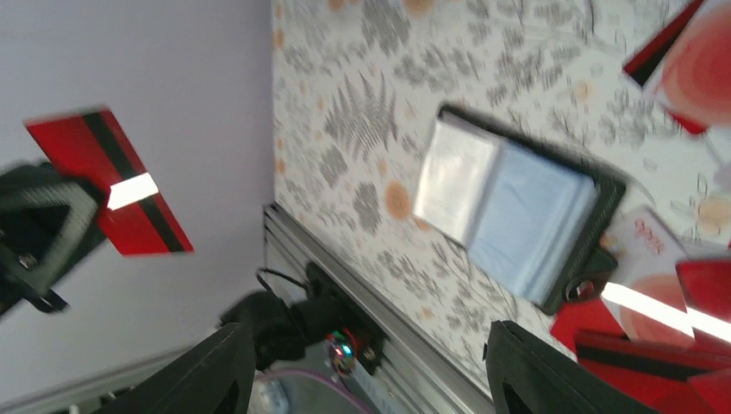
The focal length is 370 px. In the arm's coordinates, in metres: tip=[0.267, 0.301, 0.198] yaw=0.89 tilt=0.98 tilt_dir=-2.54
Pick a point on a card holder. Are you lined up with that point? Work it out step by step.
Card holder: at (590, 263)
Spot straight below the gripper: (665, 230)
Error right in the picture ~ -0.036 m
Error up in the picture ~ -0.028 m
Picture right, in the arm's axes = (cos(yaw), sin(yaw)) = (cos(0.89), sin(0.89)) = (0.629, 0.777)
Picture up, in the arm's axes = (-sin(yaw), cos(yaw)) = (-0.777, 0.629)
Move = error right * picture right + error up * picture up = -0.036 * (0.629, 0.777) + (-0.028) * (-0.777, 0.629) = (-0.001, -0.046) m
New position = tip + move = (0.267, 0.301) + (-0.001, -0.046) = (0.266, 0.255) m
Length of the move = sqrt((-0.001)**2 + (-0.046)**2) = 0.046 m
Lined up (within 0.02 m)? 0.046 >= 0.02, so no
